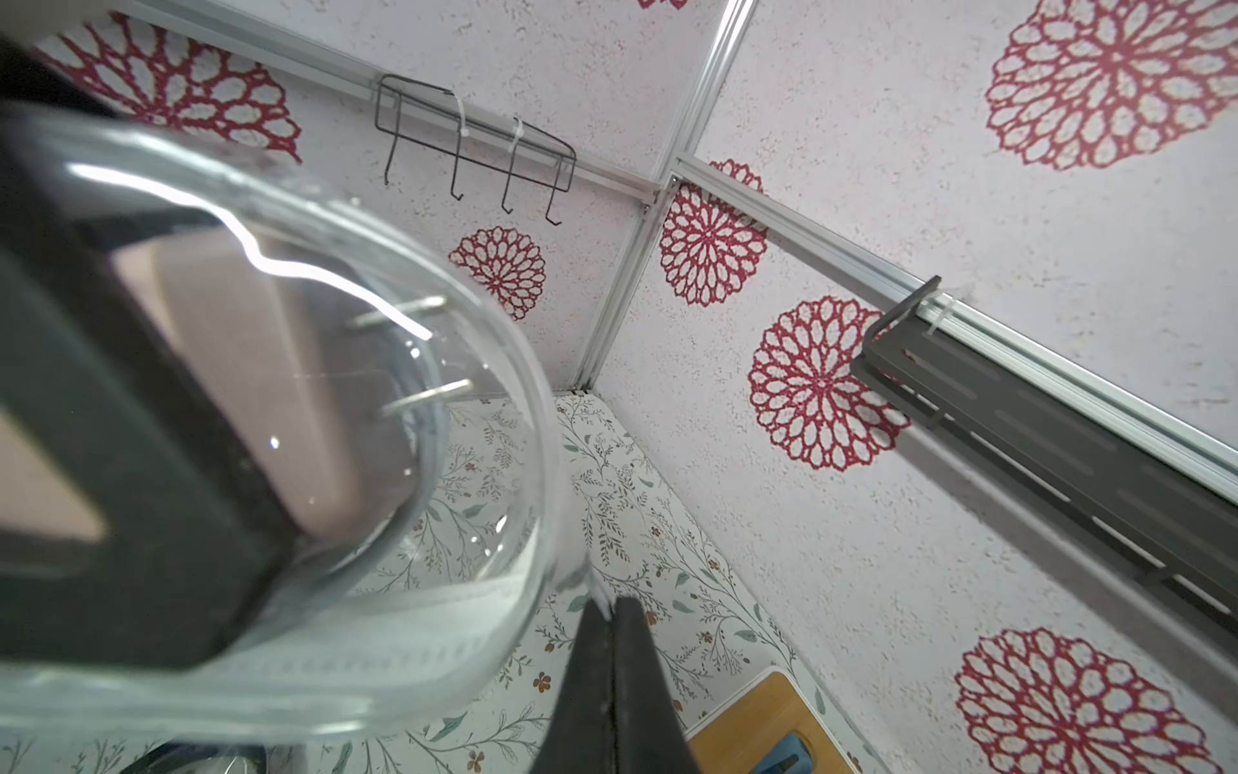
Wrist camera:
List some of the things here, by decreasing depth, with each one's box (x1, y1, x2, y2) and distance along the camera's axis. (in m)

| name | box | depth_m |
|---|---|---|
| black metal hook rack | [374, 74, 577, 226] | 0.483 |
| wooden cutting board | [689, 671, 853, 774] | 0.386 |

